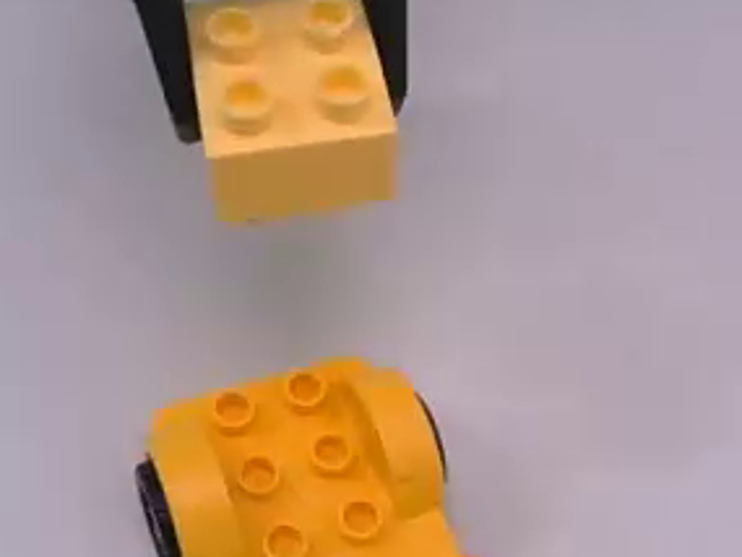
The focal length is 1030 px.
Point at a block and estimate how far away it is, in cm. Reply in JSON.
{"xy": [295, 108], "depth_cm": 17.3}
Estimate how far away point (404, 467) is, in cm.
20.7
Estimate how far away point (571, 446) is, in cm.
24.8
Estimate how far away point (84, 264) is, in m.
0.26
